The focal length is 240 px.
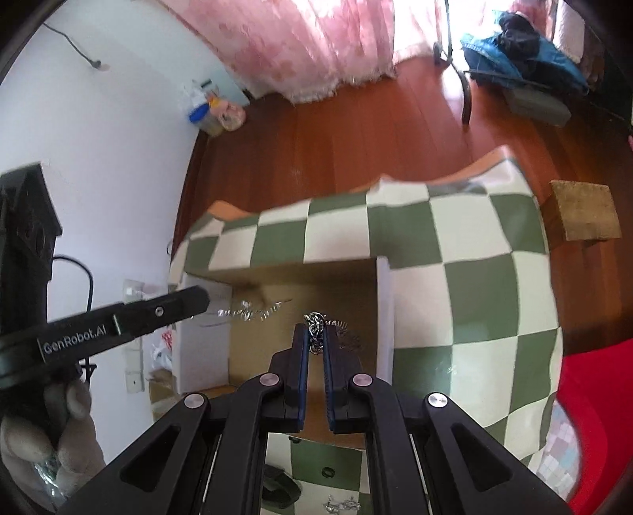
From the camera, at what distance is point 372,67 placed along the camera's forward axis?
748 mm

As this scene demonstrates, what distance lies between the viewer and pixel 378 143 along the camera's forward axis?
2.501ft

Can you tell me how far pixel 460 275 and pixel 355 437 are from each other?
16.4 cm

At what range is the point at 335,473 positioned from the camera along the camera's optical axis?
181 millimetres

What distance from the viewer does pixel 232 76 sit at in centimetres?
90.2

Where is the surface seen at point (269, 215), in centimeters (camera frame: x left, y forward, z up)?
(6.2, 32.8, 7.4)

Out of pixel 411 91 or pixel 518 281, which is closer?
pixel 518 281

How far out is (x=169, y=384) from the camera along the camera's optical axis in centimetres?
67.1

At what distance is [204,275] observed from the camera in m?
0.216

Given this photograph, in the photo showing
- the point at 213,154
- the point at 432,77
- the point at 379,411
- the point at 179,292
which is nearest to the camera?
the point at 379,411

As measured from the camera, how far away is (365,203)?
27.0cm

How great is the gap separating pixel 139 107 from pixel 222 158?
0.531 m

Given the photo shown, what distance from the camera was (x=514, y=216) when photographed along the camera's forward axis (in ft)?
0.641

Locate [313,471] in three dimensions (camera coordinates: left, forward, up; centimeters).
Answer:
(0.1, 18.9, -20.9)

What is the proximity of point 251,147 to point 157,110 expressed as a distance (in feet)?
1.822

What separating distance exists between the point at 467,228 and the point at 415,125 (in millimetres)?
729

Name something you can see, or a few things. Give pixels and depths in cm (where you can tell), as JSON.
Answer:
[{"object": "red cushion", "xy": [594, 396]}, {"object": "wooden block", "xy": [582, 216]}, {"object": "small ring", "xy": [328, 471]}, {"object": "chunky silver chain", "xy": [314, 322]}, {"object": "box", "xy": [382, 300], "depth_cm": 13.3}]

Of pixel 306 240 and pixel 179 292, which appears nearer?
pixel 179 292
